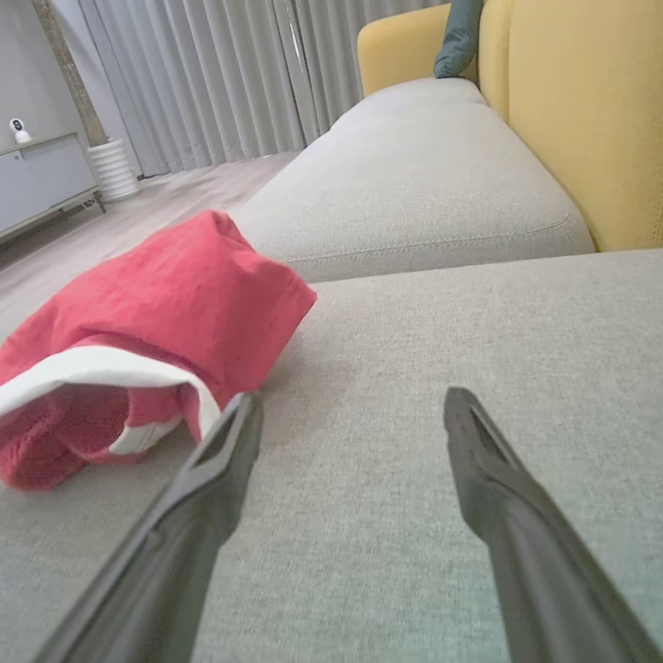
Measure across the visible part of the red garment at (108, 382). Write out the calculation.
Actual size ≈ 16.4 cm
Edge pixels: (1, 477), (257, 253)
Size in the image = sqrt((257 - 1)^2 + (477 - 253)^2) = 340 px
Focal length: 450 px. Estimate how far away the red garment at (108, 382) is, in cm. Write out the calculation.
Depth = focal length * actual size / size in the image = 450 * 16.4 / 340 = 21.7 cm
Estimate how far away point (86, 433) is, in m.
0.217
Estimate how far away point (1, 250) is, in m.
2.620
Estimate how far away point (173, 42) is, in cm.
324.8
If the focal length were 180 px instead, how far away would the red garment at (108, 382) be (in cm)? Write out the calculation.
Depth = focal length * actual size / size in the image = 180 * 16.4 / 340 = 8.7 cm
